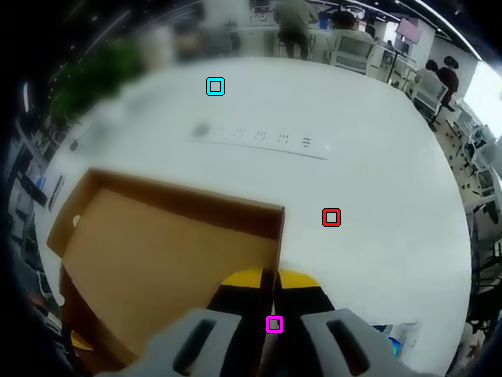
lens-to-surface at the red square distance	21 centimeters
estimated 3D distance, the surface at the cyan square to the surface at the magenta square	57 centimeters
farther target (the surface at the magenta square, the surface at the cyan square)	the surface at the cyan square
